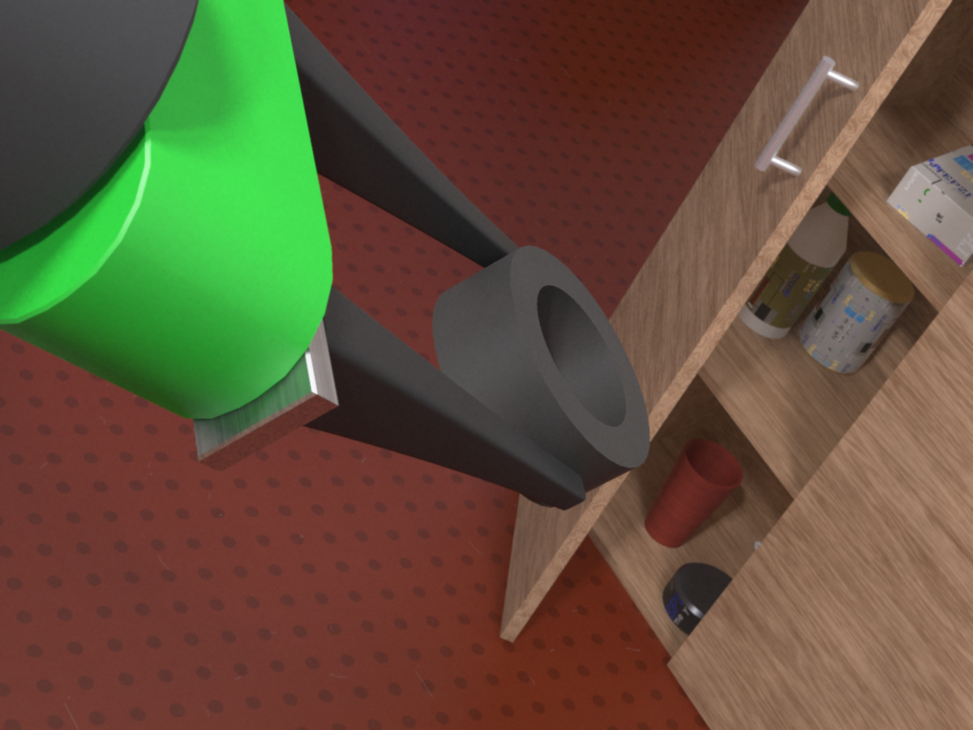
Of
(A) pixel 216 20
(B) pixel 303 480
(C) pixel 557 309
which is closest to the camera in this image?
(A) pixel 216 20

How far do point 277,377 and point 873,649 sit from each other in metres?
1.44

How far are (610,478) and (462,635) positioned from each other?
1407 mm

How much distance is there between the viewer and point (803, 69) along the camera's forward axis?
156.7cm

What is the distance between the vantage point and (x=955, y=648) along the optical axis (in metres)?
1.56

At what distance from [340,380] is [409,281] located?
184.2 cm

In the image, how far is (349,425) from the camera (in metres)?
0.30

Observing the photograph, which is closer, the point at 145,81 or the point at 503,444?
the point at 145,81

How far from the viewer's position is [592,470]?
1.179ft

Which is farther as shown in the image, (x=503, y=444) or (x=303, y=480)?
(x=303, y=480)

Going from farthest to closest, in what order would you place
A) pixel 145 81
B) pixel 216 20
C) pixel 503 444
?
pixel 503 444
pixel 216 20
pixel 145 81

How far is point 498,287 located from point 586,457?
0.04m

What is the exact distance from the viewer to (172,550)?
5.496 ft

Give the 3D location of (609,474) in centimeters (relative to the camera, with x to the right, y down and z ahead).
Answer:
(2.4, 2.2, 36.3)

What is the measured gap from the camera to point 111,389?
5.880 ft

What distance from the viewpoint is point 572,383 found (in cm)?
38.9

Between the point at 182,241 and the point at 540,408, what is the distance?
11.7 cm

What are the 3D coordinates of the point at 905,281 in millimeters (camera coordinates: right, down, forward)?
(422, -85, 1850)

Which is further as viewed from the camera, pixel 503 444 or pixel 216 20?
pixel 503 444

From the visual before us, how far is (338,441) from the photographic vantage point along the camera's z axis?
6.160ft

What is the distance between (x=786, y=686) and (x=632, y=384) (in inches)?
54.53

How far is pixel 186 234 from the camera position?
0.814 ft

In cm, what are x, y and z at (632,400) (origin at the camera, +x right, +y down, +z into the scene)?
(3.1, 0.7, 38.4)
